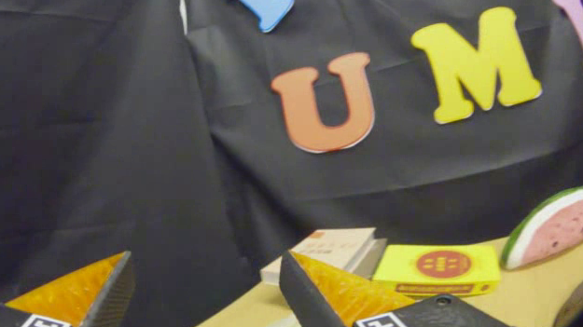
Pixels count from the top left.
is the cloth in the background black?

yes, it's black

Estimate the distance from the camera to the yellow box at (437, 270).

about 51.9 centimeters

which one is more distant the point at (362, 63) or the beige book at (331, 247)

the point at (362, 63)

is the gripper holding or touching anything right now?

it doesn't look like it's holding anything, the fingers are open and empty.

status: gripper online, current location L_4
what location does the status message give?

it gives the location as L_4.

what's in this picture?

a gripper's two fingers with orange pads are in front of a table holding a yellow box, a beige book-like item and a watermelon slice, with colorful letters on a black cloth behind.

